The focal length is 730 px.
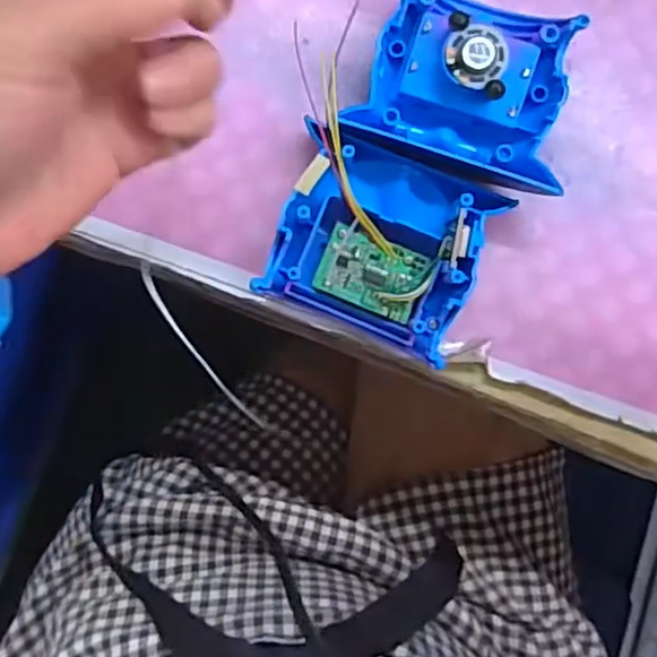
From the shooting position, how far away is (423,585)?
1.406 ft

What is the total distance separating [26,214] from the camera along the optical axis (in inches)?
7.92

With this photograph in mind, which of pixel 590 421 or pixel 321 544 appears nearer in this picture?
pixel 590 421

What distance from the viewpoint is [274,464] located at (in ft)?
1.708

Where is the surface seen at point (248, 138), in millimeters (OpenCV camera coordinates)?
(-38, -89, 326)

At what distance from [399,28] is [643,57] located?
0.395ft

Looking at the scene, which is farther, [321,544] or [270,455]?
[270,455]

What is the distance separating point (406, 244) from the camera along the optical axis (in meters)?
0.309

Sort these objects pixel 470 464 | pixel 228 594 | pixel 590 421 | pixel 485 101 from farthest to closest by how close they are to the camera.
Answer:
pixel 470 464
pixel 228 594
pixel 590 421
pixel 485 101

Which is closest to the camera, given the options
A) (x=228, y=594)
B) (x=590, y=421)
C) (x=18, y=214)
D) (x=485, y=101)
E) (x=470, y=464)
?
(x=18, y=214)

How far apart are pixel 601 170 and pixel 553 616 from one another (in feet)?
0.966

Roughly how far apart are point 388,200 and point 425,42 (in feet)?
0.233

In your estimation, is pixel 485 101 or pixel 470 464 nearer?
pixel 485 101

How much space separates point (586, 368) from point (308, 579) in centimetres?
21.1

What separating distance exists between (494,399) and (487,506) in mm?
168

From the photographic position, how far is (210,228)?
1.074ft

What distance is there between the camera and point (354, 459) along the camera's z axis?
0.527 metres

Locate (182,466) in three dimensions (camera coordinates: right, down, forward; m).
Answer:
(-0.094, 0.083, 0.484)

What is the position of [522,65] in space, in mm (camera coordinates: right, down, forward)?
(84, -115, 302)

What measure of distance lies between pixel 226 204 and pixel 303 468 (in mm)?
249

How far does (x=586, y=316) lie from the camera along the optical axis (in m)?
0.331

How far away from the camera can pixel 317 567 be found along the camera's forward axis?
0.464 metres

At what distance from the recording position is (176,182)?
32.4 centimetres
